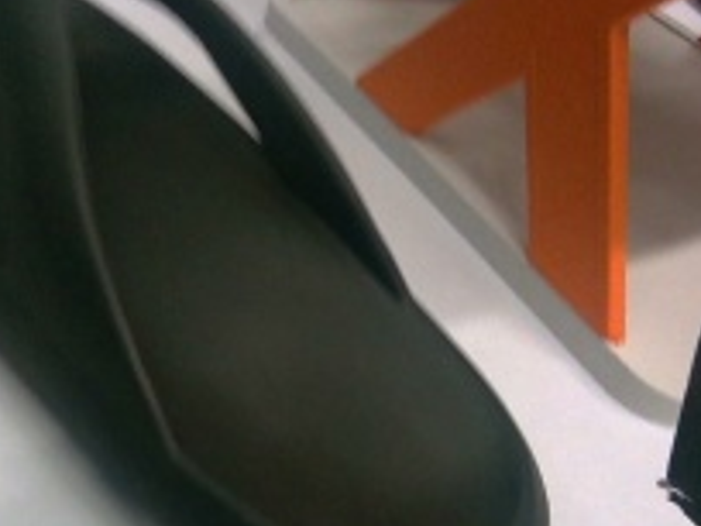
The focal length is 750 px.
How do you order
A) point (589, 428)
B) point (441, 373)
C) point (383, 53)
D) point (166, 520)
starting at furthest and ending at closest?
point (383, 53) → point (589, 428) → point (441, 373) → point (166, 520)

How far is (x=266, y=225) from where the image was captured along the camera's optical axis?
22.7 cm

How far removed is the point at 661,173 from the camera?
1.091 ft

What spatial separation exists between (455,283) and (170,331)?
0.348 ft

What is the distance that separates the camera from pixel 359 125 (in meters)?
0.311

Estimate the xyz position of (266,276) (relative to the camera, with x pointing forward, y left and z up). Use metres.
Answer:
(0.211, 0.024, -0.004)

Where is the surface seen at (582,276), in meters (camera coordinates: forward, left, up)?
(0.241, -0.070, -0.005)

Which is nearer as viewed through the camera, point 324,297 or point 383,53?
point 324,297

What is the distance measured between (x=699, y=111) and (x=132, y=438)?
0.330m

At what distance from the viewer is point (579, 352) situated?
246 millimetres

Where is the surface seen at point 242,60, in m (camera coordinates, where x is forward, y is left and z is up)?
(0.256, 0.038, 0.069)

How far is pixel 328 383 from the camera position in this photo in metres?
0.190

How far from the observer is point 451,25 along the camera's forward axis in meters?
0.264

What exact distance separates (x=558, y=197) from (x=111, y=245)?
0.448 feet

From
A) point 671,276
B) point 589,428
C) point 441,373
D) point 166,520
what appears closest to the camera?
point 166,520

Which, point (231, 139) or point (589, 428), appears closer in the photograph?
point (589, 428)

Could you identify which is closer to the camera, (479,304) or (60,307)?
(60,307)

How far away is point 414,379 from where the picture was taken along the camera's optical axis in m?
0.200

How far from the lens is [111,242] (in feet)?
0.670

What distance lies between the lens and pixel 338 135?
11.95 inches

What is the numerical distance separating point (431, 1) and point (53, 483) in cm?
31.5

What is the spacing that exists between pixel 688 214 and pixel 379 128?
12.6cm
